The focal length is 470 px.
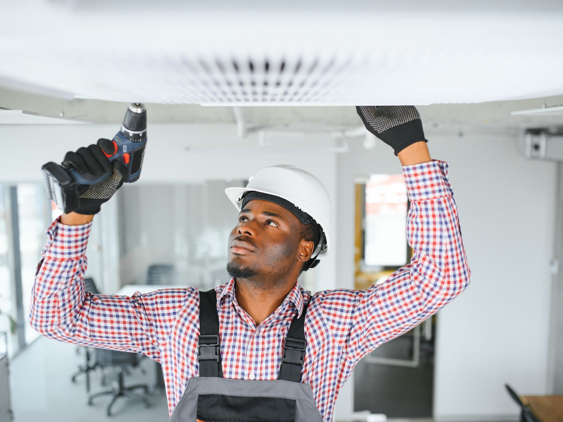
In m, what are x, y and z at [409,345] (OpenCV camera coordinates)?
(1.90, 2.00, 6.98)

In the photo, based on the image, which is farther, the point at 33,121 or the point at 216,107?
the point at 216,107

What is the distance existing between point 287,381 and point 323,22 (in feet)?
3.78

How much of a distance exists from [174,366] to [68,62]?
1.11 meters

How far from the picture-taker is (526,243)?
17.0 feet

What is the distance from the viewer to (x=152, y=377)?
4.82 m

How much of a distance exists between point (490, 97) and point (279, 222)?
2.58ft

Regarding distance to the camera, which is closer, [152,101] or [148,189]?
[152,101]

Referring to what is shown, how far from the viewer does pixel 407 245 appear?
7028 millimetres

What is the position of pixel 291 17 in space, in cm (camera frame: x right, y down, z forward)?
(1, -15, 37)

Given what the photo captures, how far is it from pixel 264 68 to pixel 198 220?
4.38 m

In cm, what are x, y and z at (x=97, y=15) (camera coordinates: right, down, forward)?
(-14, -15, 37)

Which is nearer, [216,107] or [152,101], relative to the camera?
[152,101]

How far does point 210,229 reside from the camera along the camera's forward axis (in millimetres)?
4816

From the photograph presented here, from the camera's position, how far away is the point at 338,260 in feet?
16.8

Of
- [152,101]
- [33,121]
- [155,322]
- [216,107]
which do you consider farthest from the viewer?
[216,107]

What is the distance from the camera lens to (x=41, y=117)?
4.79 ft

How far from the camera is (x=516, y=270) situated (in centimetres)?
519

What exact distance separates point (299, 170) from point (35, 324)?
86 cm

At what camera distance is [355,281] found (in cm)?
629

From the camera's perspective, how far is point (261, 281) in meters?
1.43

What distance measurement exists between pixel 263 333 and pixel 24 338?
4.34 meters

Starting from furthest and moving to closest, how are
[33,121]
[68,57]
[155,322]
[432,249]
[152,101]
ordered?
[33,121] → [155,322] → [432,249] → [152,101] → [68,57]
